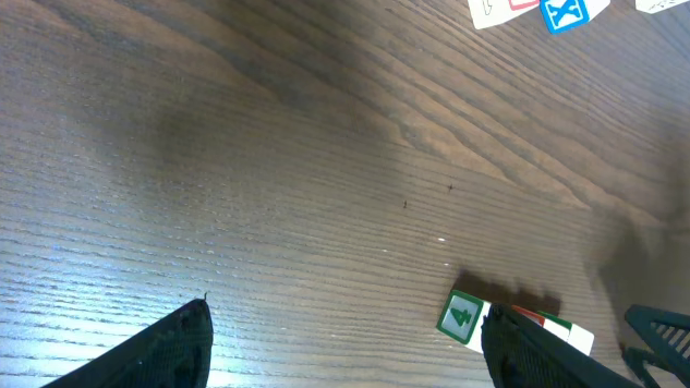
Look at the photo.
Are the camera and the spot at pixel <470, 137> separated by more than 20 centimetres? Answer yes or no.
Yes
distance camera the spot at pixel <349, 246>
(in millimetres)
209 millimetres
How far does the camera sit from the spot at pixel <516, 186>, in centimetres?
26.7 centimetres
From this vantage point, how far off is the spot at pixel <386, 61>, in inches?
8.5 inches
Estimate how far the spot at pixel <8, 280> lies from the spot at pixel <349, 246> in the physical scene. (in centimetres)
15.4 centimetres
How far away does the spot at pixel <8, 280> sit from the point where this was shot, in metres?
0.144 metres
